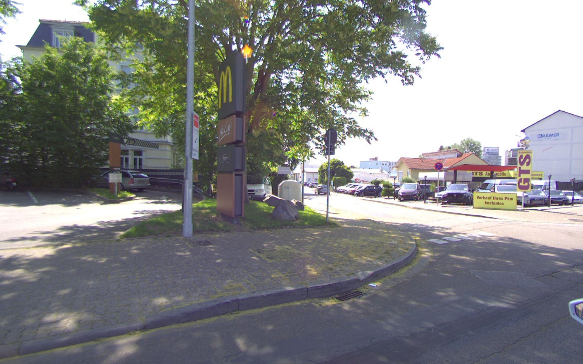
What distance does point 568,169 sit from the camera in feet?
177

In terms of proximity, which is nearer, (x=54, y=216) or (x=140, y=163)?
(x=54, y=216)

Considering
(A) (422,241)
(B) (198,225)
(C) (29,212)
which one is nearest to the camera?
(B) (198,225)

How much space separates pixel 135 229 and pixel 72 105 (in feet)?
52.5

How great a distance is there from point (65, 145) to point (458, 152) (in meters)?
62.5

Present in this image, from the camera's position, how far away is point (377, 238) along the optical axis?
7.41m

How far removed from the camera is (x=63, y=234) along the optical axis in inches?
247

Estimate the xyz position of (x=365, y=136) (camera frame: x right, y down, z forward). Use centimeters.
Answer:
(301, -194, 1255)

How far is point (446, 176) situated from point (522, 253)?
42.7 meters

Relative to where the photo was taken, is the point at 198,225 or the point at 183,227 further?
the point at 198,225

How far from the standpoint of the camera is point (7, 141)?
1775 centimetres

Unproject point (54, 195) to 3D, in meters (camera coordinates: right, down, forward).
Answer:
(-11.91, 0.55, 14.90)

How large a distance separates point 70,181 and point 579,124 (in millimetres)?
73811

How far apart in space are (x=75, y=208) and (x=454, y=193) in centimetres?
2389

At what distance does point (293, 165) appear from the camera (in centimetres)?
4978

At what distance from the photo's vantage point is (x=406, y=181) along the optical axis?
174 ft

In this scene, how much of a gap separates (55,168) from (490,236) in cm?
2300

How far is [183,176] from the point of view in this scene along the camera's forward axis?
6.71 meters

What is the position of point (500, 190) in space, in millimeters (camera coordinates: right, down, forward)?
(13621, 406, 19704)

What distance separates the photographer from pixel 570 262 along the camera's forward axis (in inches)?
238

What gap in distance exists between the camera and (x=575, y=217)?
619 inches

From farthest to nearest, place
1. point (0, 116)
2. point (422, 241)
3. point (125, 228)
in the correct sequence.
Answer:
point (0, 116) > point (422, 241) > point (125, 228)

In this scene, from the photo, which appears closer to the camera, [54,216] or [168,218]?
[168,218]
